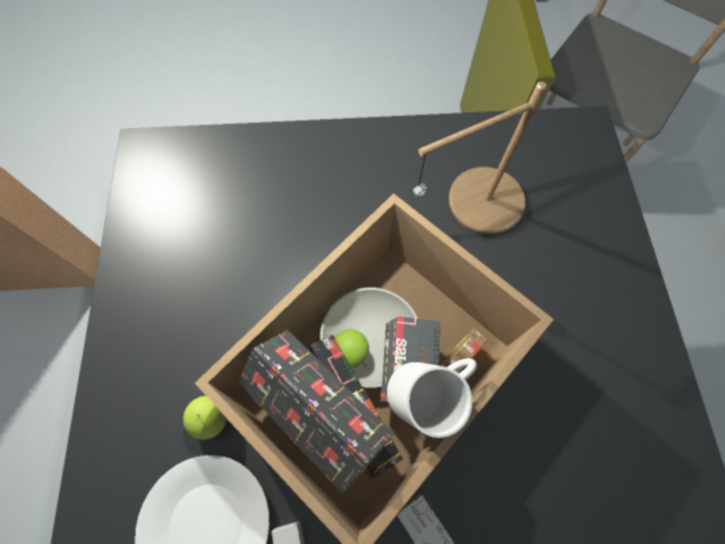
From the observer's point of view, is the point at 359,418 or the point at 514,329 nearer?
the point at 359,418

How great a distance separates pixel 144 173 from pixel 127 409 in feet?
1.524

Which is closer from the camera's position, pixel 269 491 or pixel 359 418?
pixel 359 418

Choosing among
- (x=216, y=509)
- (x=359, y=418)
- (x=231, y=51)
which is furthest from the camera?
(x=231, y=51)

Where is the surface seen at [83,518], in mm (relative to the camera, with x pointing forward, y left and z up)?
(709, 428, -377)

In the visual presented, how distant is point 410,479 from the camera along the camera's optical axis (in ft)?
1.897

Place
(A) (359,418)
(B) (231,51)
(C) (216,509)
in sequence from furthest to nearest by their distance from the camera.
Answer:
(B) (231,51), (C) (216,509), (A) (359,418)

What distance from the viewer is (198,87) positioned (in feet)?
7.149

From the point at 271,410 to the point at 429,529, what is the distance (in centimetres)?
29.3

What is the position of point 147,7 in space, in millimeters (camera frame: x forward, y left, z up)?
(2378, 1103, 1359)

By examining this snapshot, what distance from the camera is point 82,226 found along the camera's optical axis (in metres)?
1.905

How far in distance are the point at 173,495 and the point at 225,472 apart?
0.279ft

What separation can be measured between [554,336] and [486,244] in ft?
0.675

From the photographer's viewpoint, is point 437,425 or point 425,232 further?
point 425,232

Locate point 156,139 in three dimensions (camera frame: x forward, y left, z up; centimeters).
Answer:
(97.4, 43.2, 27.7)

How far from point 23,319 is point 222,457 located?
4.899 ft

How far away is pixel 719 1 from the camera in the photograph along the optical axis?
1455 mm

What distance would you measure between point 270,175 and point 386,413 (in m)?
0.517

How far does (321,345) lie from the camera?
0.692 m

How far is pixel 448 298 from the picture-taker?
83.8cm

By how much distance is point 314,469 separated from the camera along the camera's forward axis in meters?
0.732

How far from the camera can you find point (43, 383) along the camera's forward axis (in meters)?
1.667

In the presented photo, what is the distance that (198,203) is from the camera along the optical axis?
3.006 feet
